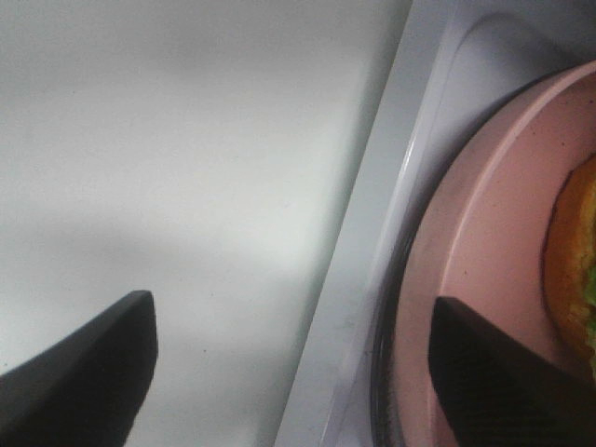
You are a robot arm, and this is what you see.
Approach-axis distance from fingertips to the salmon-pink round plate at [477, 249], please. 68 mm
How far left/right must the TCP travel to sit in line with the salmon-pink round plate? right 73 mm
